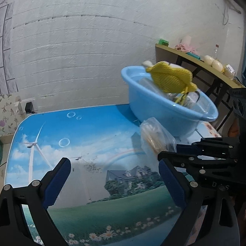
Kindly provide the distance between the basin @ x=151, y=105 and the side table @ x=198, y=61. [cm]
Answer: It comes to 47cm.
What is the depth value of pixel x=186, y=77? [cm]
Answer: It's 17cm away.
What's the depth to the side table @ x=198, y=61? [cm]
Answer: Roughly 42cm from the viewpoint.
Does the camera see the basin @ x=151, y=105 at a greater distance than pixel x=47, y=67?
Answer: no
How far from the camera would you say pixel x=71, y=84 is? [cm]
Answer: The depth is 62cm.
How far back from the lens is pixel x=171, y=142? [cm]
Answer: Estimated at 16cm.
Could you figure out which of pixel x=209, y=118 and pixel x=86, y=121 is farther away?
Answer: Pixel x=86, y=121 is deeper.
